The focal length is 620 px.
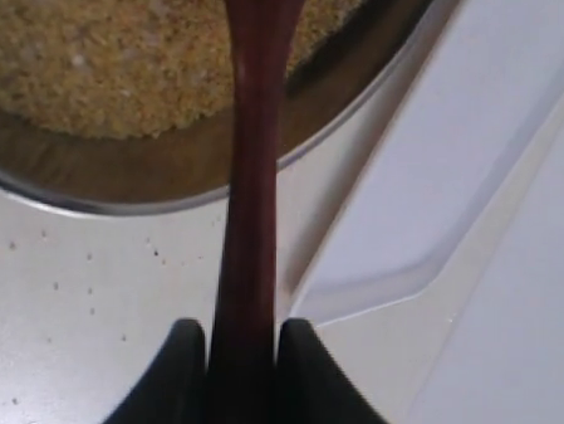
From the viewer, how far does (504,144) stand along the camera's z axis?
1.430ft

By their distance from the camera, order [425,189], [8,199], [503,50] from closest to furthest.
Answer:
1. [8,199]
2. [503,50]
3. [425,189]

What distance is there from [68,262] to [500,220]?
0.432 m

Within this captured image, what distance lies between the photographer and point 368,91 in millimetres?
154

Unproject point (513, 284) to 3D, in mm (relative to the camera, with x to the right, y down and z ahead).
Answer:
(217, 69, 605)

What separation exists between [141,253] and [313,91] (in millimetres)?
116

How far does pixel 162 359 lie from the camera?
9.8 centimetres

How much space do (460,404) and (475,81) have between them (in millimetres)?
480

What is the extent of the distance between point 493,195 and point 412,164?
0.453 feet

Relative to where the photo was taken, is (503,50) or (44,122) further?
(503,50)

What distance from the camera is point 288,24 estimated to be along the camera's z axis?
107 mm

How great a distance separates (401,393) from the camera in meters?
0.693

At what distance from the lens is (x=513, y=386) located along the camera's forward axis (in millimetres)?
651

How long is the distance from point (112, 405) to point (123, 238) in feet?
0.354

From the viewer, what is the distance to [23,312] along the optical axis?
214mm

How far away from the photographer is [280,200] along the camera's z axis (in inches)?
11.25

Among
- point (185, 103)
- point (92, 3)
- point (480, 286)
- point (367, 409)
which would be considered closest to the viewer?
point (367, 409)

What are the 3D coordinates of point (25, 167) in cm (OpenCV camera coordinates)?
(-4.4, -0.8, 10.5)

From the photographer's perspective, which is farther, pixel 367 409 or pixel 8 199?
pixel 8 199

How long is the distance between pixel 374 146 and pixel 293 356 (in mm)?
222

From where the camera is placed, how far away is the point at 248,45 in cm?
10.6

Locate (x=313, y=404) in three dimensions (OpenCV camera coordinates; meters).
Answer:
(0.004, 0.027, 0.087)

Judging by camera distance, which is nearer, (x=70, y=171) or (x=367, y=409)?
(x=367, y=409)
